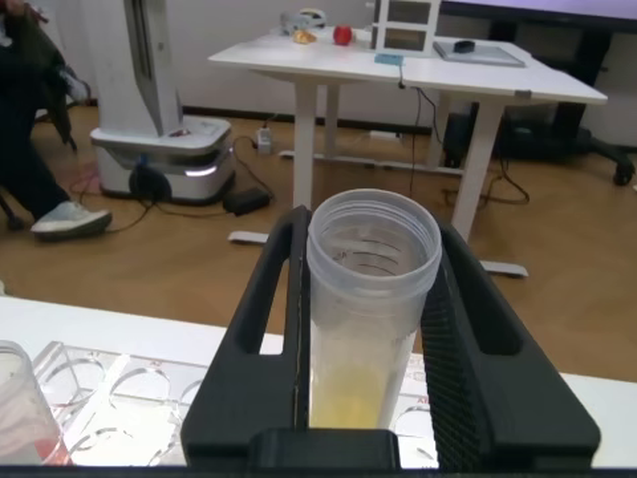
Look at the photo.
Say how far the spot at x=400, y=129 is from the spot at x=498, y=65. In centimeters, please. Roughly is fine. 162 cm
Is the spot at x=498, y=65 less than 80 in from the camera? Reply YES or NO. YES
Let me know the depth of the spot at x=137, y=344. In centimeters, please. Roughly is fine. 34 cm
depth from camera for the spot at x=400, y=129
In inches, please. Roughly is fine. 123 in
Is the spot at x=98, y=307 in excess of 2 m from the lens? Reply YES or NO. NO
